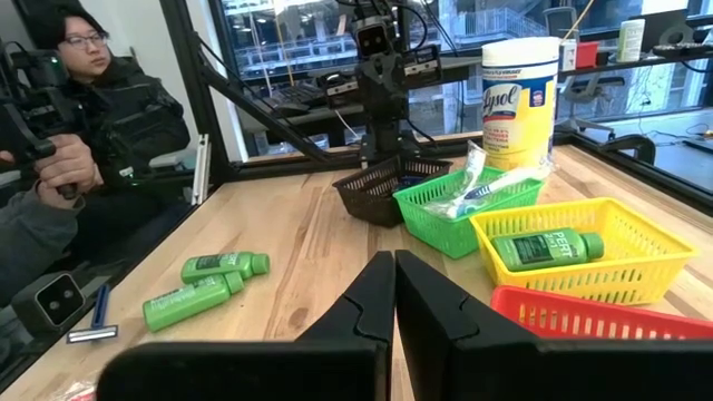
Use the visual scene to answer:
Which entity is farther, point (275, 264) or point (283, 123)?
point (283, 123)

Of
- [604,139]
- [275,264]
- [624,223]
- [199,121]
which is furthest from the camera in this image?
[199,121]

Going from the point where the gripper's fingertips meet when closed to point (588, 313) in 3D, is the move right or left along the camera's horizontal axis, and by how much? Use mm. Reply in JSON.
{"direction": "right", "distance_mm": 144}

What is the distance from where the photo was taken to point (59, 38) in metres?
1.309

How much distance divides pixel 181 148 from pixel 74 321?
1.361 meters

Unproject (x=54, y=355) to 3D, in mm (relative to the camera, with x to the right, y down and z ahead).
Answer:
(-304, 152, 349)

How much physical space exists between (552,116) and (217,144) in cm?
64.2

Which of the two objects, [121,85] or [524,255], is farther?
[121,85]

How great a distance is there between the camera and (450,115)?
2.923 meters

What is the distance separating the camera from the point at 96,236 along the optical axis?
1.297 m

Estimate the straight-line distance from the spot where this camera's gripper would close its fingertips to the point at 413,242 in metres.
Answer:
0.356

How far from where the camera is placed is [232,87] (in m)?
0.740

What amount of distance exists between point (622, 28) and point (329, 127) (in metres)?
2.315

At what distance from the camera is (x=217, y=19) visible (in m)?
3.257

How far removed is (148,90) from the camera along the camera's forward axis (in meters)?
1.551

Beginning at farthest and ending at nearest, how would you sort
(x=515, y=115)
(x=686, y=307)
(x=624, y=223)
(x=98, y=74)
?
(x=98, y=74)
(x=515, y=115)
(x=624, y=223)
(x=686, y=307)

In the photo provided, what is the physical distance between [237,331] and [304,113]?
83.3 centimetres

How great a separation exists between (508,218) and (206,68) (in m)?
0.639

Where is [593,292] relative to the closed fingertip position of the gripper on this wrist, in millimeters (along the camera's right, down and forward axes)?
(180, 58, 187)

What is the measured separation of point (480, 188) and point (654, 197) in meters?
0.253

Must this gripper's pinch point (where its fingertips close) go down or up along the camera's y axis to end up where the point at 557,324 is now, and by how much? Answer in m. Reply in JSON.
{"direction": "down", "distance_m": 0.071}

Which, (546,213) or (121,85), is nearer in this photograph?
(546,213)

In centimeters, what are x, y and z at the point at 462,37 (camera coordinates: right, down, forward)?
(93.0, -153.1, 336.2)

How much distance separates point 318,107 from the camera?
44.45 inches

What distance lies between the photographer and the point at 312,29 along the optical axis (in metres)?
3.282

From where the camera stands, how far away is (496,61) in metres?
0.543

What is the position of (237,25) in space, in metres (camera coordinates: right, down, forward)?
(-1.161, -1.620, 3.302)
